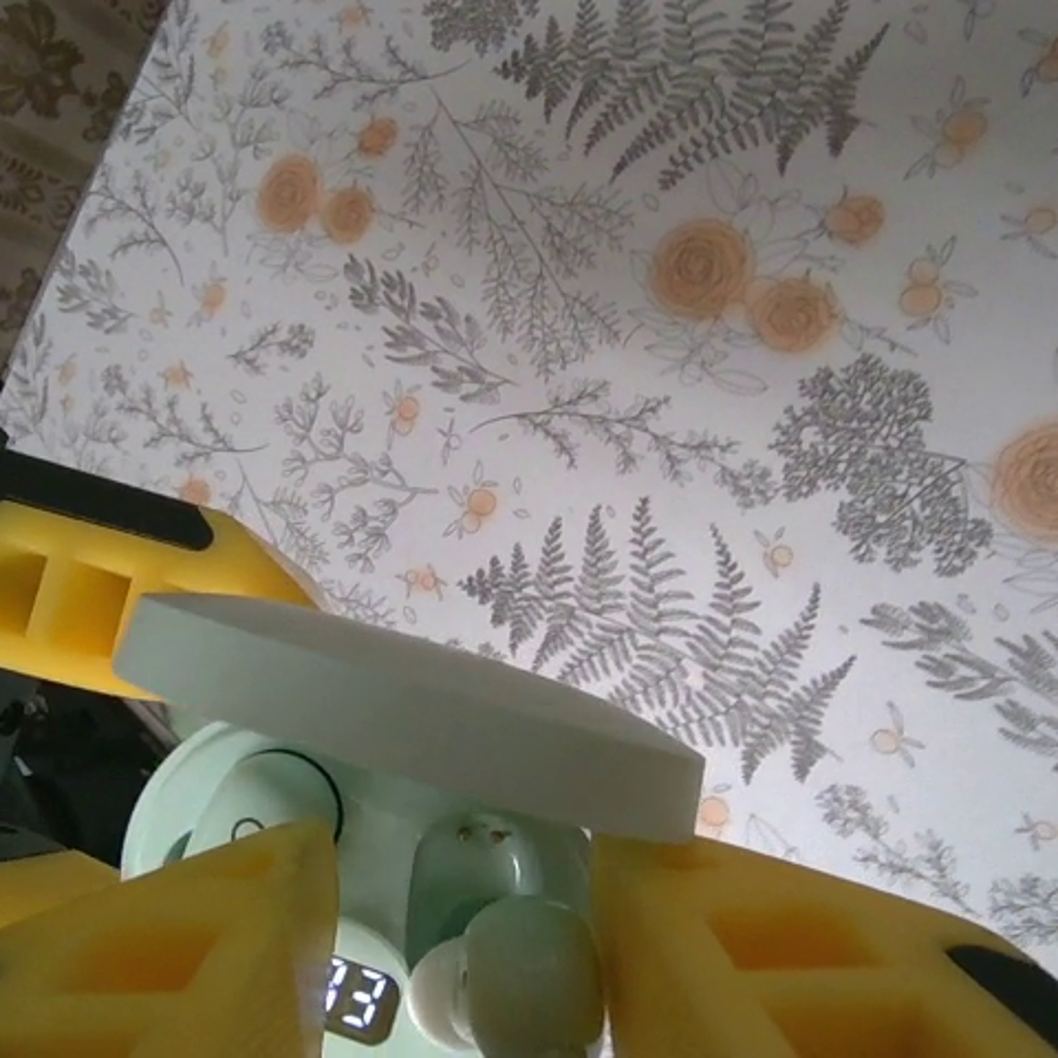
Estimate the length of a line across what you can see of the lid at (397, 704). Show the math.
True size ~ 5.5 cm
Opposite edges: (131, 623), (698, 797)
Size in the image = sqrt((698 - 131)**2 + (797 - 623)**2) = 593 px
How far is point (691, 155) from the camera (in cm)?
34.3
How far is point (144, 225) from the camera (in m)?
0.485
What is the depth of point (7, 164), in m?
0.539
